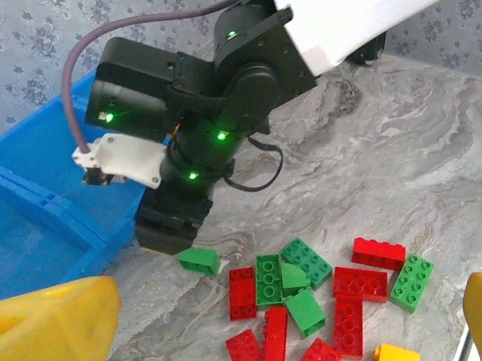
If the column index for the red lego at column 369, row 252 were accidentally copied from the green lego at column 201, row 261, would it be too small or too large, with columns numbered left to right?
too small
Which way, left or right, should you tell someone standing behind the camera and facing the same way to turn so the green brick at column 412, row 281 is straight ahead?
right
To approach the red lego at column 369, row 252 from the side away from the green lego at column 201, row 261, do I come in from the left or right, in the camera view?
right
